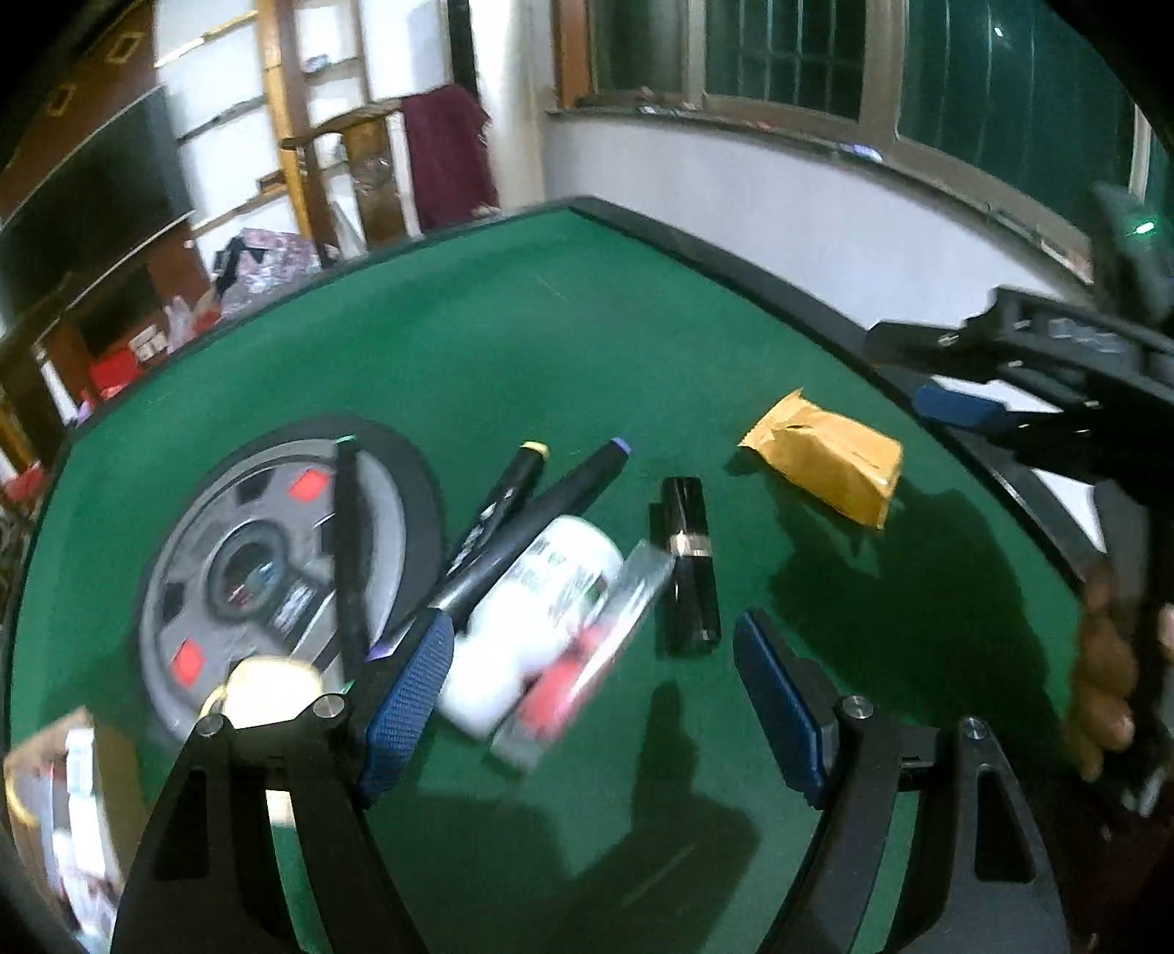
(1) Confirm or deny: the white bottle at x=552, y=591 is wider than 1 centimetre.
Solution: Yes.
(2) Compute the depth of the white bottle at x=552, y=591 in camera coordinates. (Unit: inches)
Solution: 5.9 inches.
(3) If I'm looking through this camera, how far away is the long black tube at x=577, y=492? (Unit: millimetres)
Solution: 203 millimetres.
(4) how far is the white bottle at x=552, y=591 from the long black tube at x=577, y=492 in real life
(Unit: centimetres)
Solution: 6.3 centimetres.
